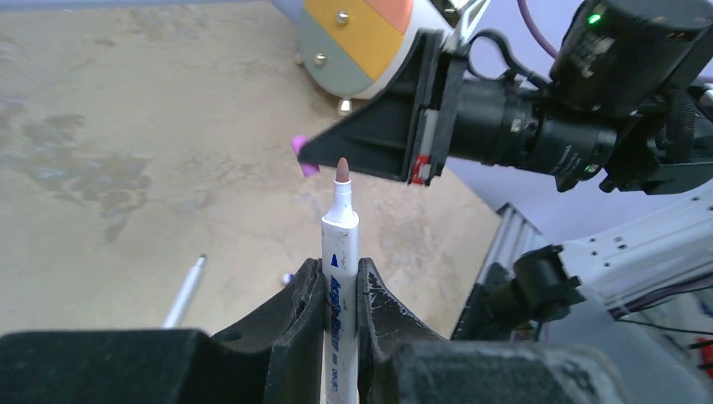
how far away is point (425, 58) from the camera in this shot
[1] 44.5cm [2] 22.9cm

2

Tell me the distance from the camera to point (457, 270).
[1] 101.2cm [2] 293.3cm [3] 172.3cm [4] 59.4cm

4

What depth does the camera see point (514, 47) at?
[1] 8.0cm [2] 32.2cm [3] 16.1cm [4] 64.7cm

4

Checking: how far is point (462, 82) from my camera right now?
[1] 8.9cm [2] 23.8cm [3] 14.6cm [4] 38.8cm

2

Which is further into the scene, point (277, 272) or point (510, 126)?
[1] point (277, 272) [2] point (510, 126)

1

What is the true 3D distance from point (510, 126) to point (277, 272)?
[1] 6.7cm [2] 30.6cm [3] 14.3cm [4] 65.3cm

2

What depth would a depth sensor at the camera report for point (108, 108)?
[1] 44.1cm [2] 22.4cm

1

Compute the norm of the vector from point (462, 82) to point (108, 108).
[1] 43.1cm [2] 11.9cm [3] 22.7cm

1

